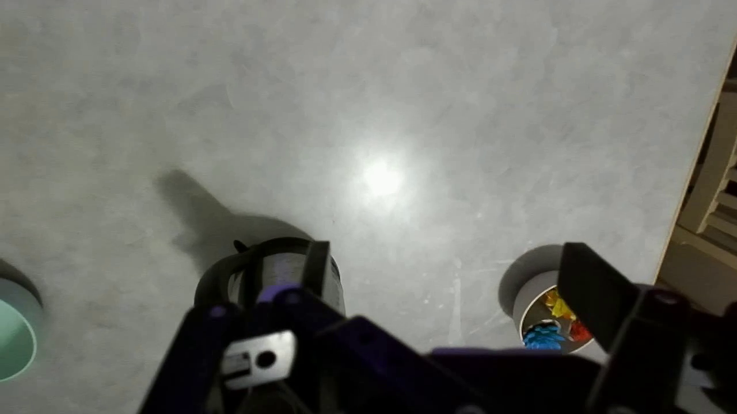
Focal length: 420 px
The 3D distance between the spot at pixel (356, 133) and the spot at pixel (636, 243) comes to 52.6 centimeters.
The actual distance between the spot at pixel (454, 99) and the kettle at (281, 266) is close to 31.9 centimeters.
The camera's distance to the spot at pixel (595, 122) comes out to 61.8 centimeters.
As the crow flies, the spot at pixel (59, 322) to the spot at pixel (595, 122) is 83.4 centimeters.
Looking through the camera, the spot at pixel (105, 39) is about 48.0 centimeters away.
The spot at pixel (447, 172) and the spot at pixel (636, 243) differ in depth, and the closer of them is the spot at pixel (447, 172).
